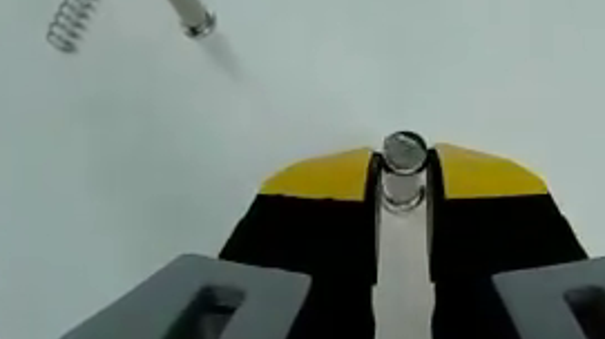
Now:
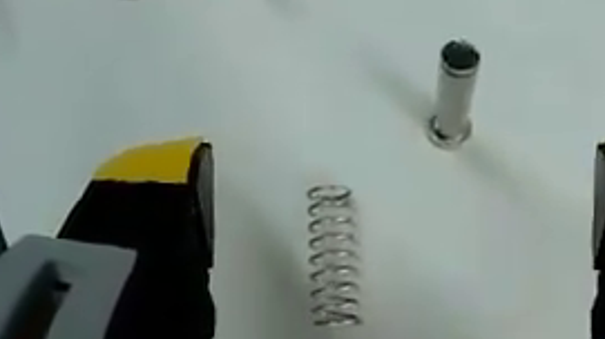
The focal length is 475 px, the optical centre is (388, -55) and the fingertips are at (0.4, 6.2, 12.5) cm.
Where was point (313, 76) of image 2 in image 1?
[250, 136]
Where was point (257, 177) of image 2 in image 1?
[192, 224]
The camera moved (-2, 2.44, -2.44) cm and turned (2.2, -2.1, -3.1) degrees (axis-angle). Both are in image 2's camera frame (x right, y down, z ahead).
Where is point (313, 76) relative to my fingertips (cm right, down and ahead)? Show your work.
Match in image 1: (250, 136)
Lens distortion: too large to triangulate
Depth ≈ 19.2 cm
Right of the camera ≈ -3.1 cm
Down from the camera ≈ 5.5 cm
From the fingertips = (right, down, depth) - fingertips = (-3.1, 5.5, 19.2) - (0.4, 6.2, 12.5) = (-3.5, -0.7, 6.7) cm
Between the fingers? no
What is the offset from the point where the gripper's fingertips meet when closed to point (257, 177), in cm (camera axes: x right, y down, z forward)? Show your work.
Match in image 1: (192, 224)
Lens distortion: too large to triangulate
Depth ≈ 16.0 cm
Right of the camera ≈ -5.0 cm
Down from the camera ≈ 8.8 cm
From the fingertips = (right, down, depth) - fingertips = (-5.0, 8.8, 16.0) - (0.4, 6.2, 12.5) = (-5.4, 2.6, 3.5) cm
Between the fingers? no
